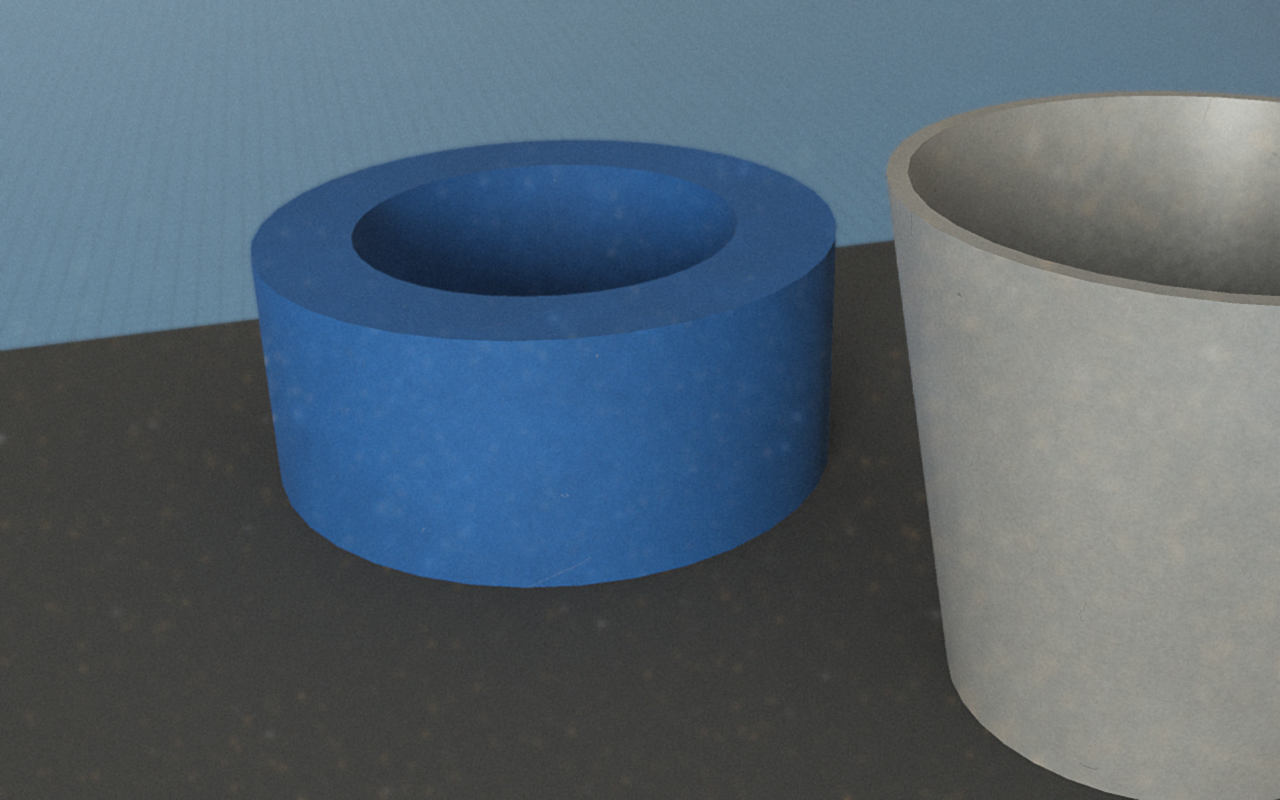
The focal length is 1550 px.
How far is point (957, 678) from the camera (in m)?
0.244
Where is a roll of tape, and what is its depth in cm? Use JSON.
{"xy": [548, 385], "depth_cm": 25.9}
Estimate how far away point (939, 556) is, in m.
0.236
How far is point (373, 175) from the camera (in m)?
0.336
